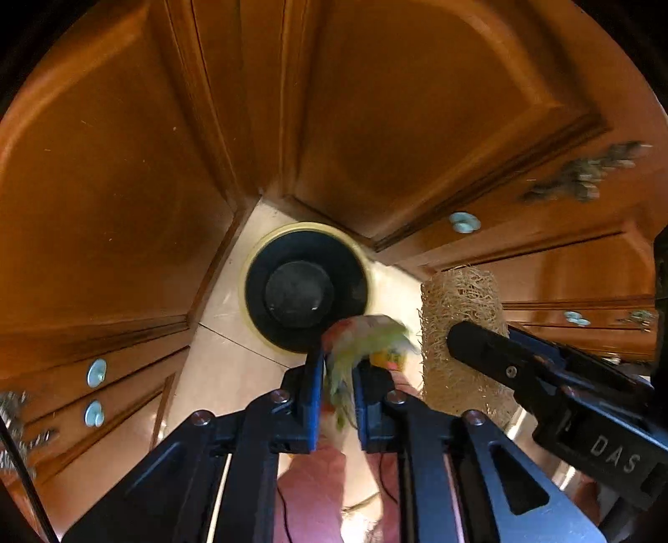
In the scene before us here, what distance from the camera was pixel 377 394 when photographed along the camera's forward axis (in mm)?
83

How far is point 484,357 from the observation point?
9.7cm

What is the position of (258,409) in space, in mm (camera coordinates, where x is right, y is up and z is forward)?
(-23, -40, 71)

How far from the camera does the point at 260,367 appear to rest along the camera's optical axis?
0.644m

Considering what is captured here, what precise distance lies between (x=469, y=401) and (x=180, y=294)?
0.447 m

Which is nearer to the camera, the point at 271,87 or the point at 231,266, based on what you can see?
the point at 271,87

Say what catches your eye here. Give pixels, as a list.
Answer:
- wooden cabinet doors [117, 176]

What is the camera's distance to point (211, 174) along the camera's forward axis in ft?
1.020

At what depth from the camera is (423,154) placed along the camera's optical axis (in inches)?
9.54

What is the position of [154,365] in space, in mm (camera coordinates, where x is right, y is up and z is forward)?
(-309, -143, 353)

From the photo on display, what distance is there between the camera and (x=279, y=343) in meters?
0.448

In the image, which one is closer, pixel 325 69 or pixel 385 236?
pixel 325 69

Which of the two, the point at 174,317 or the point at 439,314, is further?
the point at 174,317

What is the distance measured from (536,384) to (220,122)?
360mm

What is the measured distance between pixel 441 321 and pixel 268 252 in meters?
0.419

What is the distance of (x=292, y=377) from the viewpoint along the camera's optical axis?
0.312ft

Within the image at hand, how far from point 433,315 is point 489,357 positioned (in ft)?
0.136

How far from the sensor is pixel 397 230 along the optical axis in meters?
0.456
